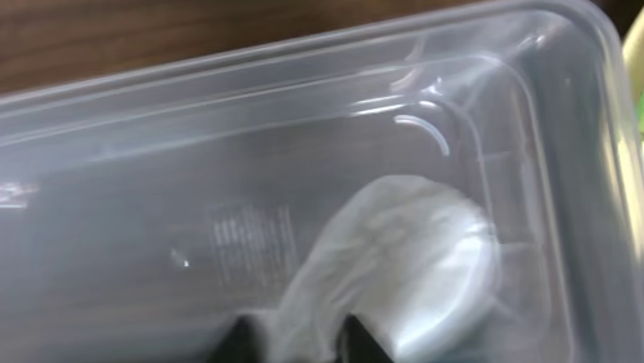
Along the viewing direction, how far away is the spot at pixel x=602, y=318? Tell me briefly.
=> Approximately 212 millimeters.
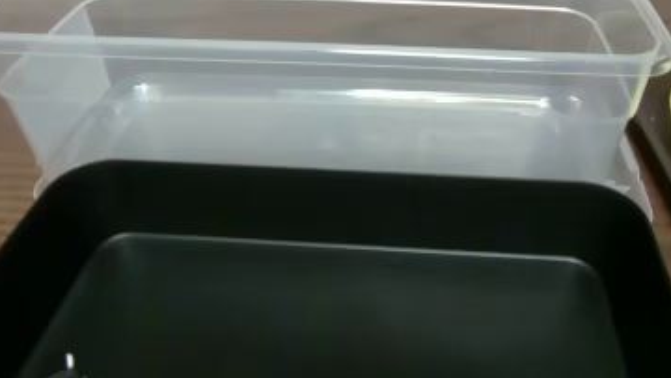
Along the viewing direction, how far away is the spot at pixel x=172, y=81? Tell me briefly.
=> Approximately 268 millimeters.
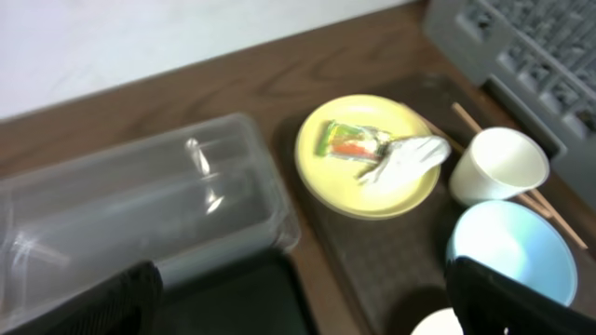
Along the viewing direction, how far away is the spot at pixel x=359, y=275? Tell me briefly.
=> Approximately 341 millimeters.
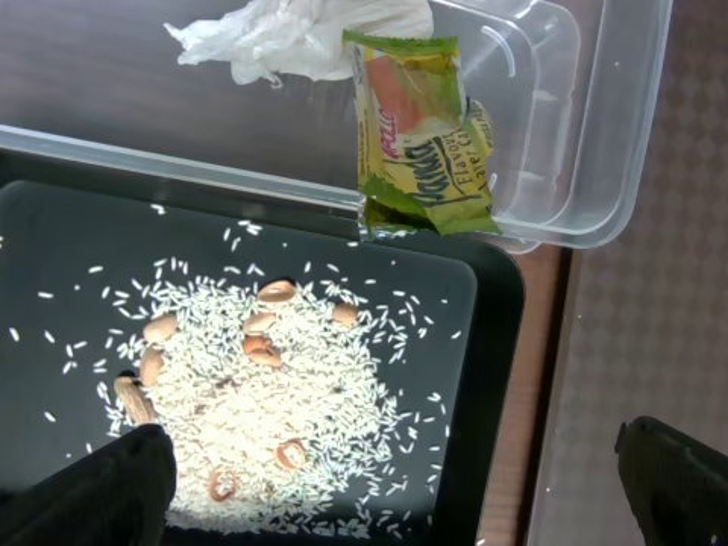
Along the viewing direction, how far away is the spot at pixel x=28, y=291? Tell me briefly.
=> Approximately 248 millimeters.
